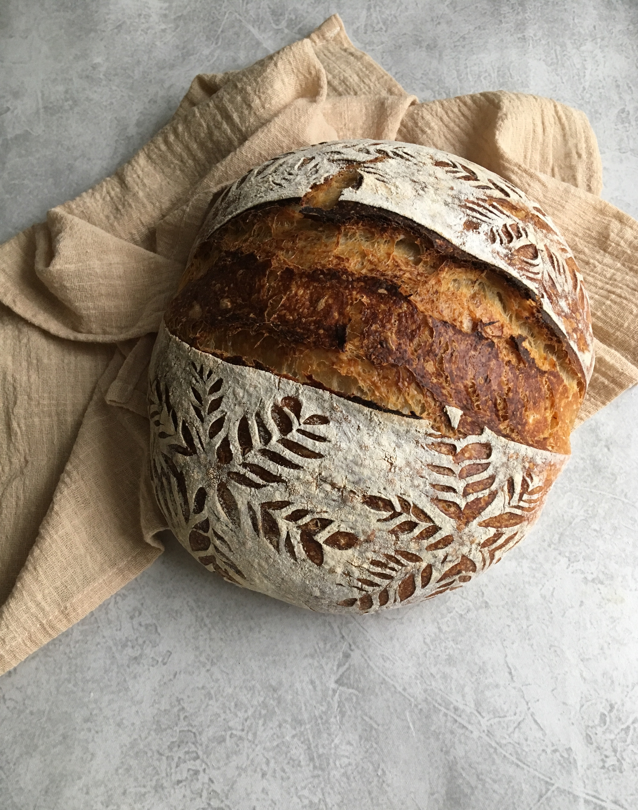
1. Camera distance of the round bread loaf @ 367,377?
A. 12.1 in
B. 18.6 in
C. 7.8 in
B.
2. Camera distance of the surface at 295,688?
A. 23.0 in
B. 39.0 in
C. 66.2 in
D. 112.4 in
A.
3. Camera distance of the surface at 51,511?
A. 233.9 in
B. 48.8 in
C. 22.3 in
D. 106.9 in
C.
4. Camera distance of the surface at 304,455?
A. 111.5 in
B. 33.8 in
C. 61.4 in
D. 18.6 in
D.
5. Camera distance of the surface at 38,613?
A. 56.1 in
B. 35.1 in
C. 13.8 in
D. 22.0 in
D.
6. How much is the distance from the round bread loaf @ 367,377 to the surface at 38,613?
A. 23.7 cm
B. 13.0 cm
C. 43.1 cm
A.
